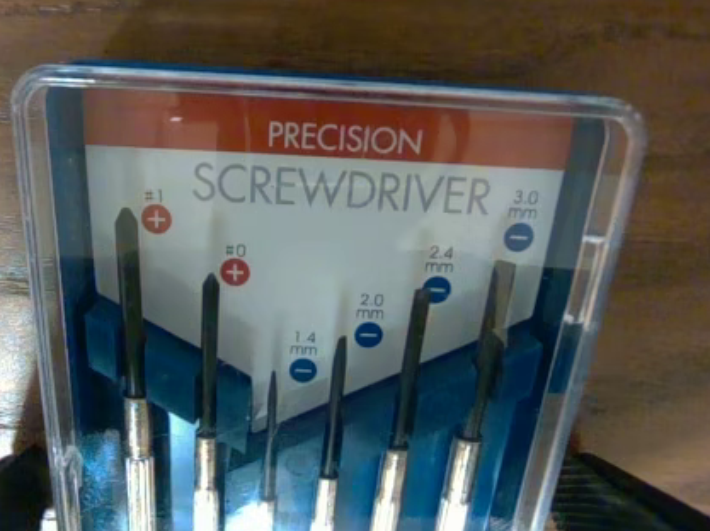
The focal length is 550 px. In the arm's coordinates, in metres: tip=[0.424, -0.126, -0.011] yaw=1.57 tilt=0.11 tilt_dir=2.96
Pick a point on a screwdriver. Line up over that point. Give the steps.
Screwdriver: pixel (394, 463)
Spot straight below the gripper: (291, 501)
Offset right in the image ≈ 0.015 m
Offset up in the image ≈ 0.011 m
Image right, in the arm's axes = (cos(yaw), sin(yaw)) = (cos(1.57), sin(1.57)) = (0.001, 1.000)
Image up, in the arm's axes = (-sin(yaw), cos(yaw)) = (-1.000, 0.001)
Move = offset right × image right + offset up × image up = 0.015 × (0.001, 1.000) + 0.011 × (-1.000, 0.001) = (-0.011, 0.015) m
New position = tip + move = (0.424, -0.126) + (-0.011, 0.015) = (0.413, -0.111) m
Length of the move = √((-0.011)² + 0.015²) = 0.019 m
Lined up to begin with (within 0.02 m)? 0.019 < 0.02, so yes
